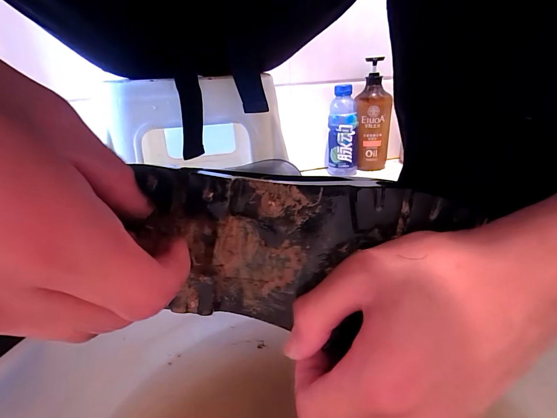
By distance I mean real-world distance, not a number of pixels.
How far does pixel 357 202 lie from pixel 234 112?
279 mm

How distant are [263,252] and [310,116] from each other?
0.70m

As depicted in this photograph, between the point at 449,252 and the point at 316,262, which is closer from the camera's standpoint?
the point at 449,252

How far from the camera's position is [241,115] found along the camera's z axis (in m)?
0.39

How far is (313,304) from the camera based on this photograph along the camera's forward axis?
0.14 meters

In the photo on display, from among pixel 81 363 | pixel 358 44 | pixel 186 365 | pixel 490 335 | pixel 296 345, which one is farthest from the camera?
pixel 358 44

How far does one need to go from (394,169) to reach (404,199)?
70.1 cm

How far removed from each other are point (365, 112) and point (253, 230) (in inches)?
25.20

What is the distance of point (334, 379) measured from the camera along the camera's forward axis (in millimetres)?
125

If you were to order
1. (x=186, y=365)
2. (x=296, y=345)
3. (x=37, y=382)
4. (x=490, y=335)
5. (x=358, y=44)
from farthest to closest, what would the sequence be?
(x=358, y=44), (x=186, y=365), (x=37, y=382), (x=296, y=345), (x=490, y=335)

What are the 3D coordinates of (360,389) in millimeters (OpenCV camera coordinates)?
(31, 67, 113)

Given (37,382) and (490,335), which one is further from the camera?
(37,382)

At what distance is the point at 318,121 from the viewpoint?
2.614 ft

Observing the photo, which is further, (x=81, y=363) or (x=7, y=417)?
(x=81, y=363)

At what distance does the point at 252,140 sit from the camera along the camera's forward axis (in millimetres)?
404

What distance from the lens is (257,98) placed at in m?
0.33

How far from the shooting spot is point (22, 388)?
169mm

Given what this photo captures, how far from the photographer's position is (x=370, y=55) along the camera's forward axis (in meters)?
0.68

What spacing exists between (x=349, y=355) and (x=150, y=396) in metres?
0.18

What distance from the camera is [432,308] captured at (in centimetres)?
11.7

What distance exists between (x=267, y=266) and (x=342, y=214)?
0.157 feet

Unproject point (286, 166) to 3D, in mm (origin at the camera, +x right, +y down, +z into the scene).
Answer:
(10, -58, 414)

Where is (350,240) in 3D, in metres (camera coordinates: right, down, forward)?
(0.037, 0.016, 0.157)
